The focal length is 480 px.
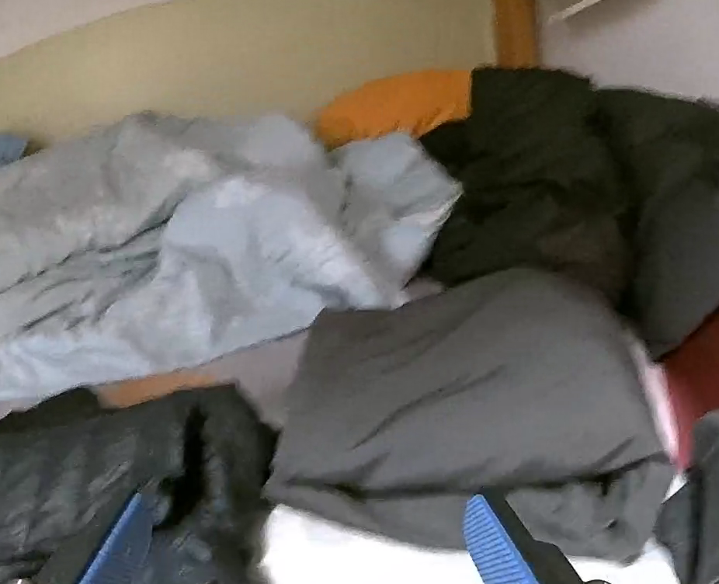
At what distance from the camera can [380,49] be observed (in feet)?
3.275

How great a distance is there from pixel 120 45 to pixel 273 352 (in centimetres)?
80.9

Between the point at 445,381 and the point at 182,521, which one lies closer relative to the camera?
the point at 182,521

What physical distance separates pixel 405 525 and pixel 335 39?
0.995 meters

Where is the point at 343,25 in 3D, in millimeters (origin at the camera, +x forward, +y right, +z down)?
(960, -20, -605)

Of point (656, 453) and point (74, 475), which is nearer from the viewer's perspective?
point (656, 453)

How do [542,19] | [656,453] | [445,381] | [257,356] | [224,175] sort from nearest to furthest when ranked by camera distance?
[656,453] < [445,381] < [257,356] < [224,175] < [542,19]

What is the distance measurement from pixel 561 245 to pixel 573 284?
0.102 metres

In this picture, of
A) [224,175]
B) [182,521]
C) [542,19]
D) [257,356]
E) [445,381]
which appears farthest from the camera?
[542,19]

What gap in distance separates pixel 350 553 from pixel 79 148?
2.813ft

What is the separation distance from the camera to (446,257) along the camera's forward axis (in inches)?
23.00

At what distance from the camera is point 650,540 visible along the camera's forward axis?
264mm

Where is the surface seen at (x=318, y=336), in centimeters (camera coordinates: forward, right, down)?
(39.3, -3.4, 3.7)

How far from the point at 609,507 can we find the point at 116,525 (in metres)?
0.265

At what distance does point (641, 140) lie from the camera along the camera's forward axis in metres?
0.471

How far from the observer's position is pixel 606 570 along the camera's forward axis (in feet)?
0.813

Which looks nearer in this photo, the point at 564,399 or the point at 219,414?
the point at 564,399

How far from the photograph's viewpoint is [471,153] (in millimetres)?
604

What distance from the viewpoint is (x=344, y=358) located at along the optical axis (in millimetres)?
367

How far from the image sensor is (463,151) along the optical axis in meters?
0.777

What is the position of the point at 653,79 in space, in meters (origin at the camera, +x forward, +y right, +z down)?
(0.708, 0.551, -0.416)

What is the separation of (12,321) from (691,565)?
2.747ft

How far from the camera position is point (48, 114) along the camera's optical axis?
0.863 m
